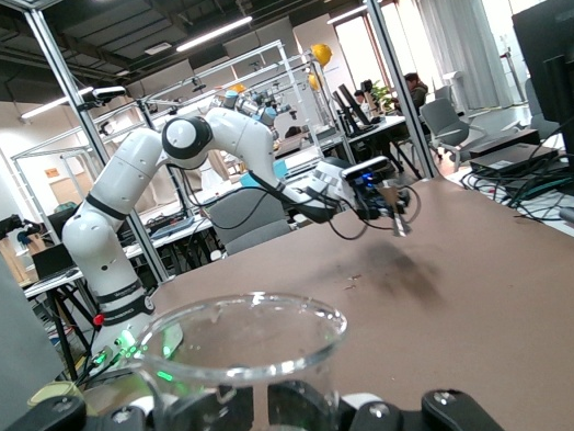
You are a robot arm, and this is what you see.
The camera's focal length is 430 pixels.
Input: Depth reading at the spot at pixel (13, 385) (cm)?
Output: about 160.3 cm
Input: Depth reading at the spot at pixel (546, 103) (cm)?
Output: about 117.0 cm
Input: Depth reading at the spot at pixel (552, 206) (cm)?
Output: about 100.1 cm
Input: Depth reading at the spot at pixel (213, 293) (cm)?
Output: about 137.7 cm
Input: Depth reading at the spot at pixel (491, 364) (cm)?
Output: about 58.9 cm
